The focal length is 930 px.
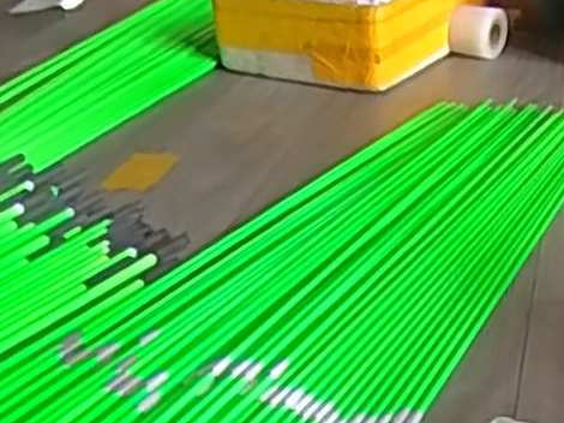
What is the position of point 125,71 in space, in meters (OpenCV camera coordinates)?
(-0.181, -0.162, 1.102)

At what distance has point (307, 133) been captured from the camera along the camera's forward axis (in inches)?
36.41

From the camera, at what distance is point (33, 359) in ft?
1.94

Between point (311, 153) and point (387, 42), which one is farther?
point (387, 42)

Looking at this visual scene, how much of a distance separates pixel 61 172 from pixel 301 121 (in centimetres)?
25.0

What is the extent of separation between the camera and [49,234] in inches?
29.07

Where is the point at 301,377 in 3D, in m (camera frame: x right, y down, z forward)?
(0.012, 0.097, 0.540)

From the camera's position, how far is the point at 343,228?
690 mm

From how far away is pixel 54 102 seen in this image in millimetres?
1016

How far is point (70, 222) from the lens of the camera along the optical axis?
0.76 m

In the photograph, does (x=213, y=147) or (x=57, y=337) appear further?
(x=213, y=147)

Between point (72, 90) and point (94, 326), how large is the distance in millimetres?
494

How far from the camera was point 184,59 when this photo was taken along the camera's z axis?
113.5 centimetres

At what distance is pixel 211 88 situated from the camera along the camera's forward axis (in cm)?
106.0

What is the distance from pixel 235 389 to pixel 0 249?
0.27 metres

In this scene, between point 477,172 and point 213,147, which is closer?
point 477,172

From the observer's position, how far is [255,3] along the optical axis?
1.02m

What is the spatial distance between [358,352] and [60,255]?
0.866ft

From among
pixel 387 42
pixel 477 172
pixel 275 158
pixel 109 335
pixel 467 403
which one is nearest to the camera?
pixel 467 403

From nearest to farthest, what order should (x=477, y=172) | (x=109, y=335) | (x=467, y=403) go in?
(x=467, y=403) < (x=109, y=335) < (x=477, y=172)

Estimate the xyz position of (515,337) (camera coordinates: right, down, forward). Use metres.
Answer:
(0.146, 0.079, 0.572)

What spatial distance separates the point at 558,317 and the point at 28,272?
0.38m

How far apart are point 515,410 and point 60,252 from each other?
370mm
